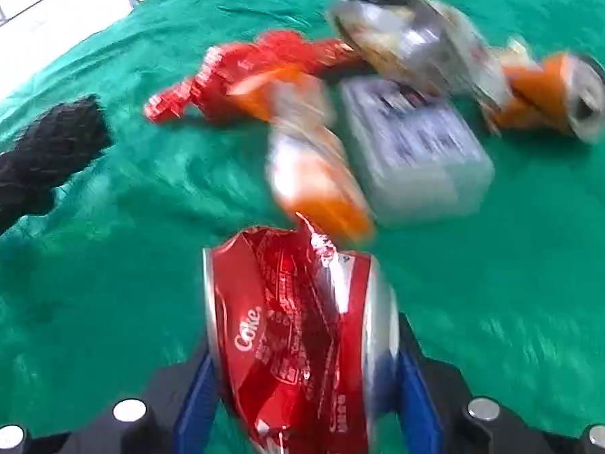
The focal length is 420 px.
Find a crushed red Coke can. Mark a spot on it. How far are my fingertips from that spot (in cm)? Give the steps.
Where the fingertips would meet: at (306, 346), depth ≈ 12.9 cm
Crushed red Coke can: at (303, 329), depth ≈ 9.7 cm
Ahead = object depth - fingertip depth = 9.7 - 12.9 = -3.2 cm
Right of the fingertips ≈ -0.1 cm
Down from the fingertips ≈ -1.3 cm
Distance = sqrt(ahead^2 + right^2 + down^2) = sqrt((-3.2)^2 + (-0.1)^2 + (-1.3)^2) = 3.5 cm
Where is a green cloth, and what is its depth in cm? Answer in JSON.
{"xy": [579, 302], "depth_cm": 16.0}
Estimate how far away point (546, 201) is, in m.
0.200
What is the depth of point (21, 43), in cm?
207.0
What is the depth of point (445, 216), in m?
0.200
